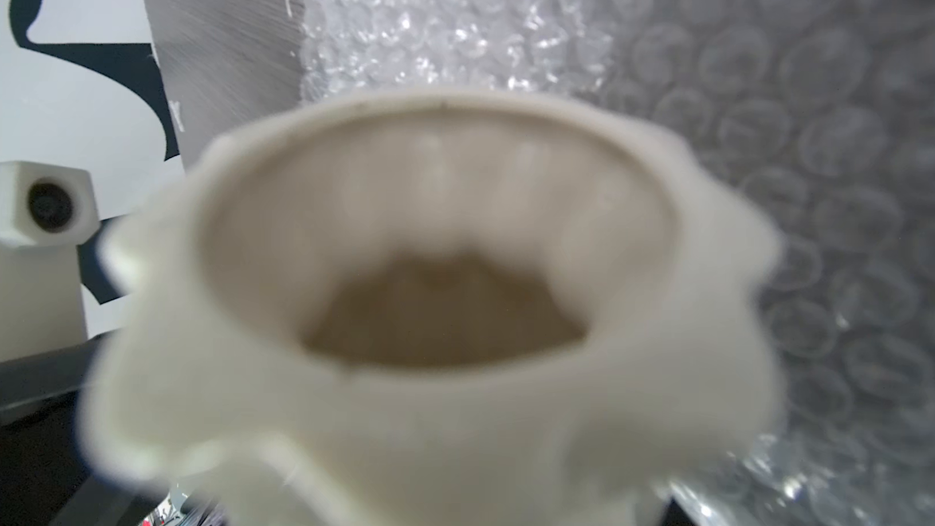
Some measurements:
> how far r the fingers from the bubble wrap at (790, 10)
4 inches.
